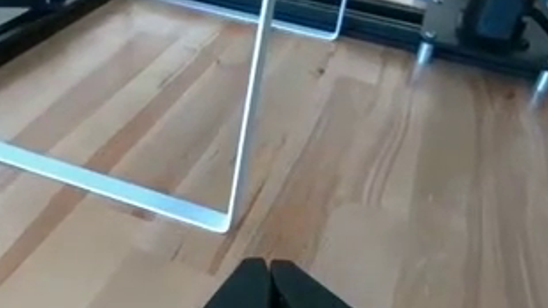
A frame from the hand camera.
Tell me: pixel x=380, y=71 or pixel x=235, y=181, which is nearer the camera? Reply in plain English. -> Of the two, pixel x=380, y=71 and pixel x=235, y=181, the one nearest the camera is pixel x=235, y=181.
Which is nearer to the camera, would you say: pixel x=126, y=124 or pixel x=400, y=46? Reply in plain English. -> Between pixel x=400, y=46 and pixel x=126, y=124, the nearer to the camera turns out to be pixel x=126, y=124.
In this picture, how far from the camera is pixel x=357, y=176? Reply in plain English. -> Seen from the camera, pixel x=357, y=176 lies at a depth of 381 millimetres.
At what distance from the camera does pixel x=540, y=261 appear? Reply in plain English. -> The depth of pixel x=540, y=261 is 337 millimetres.
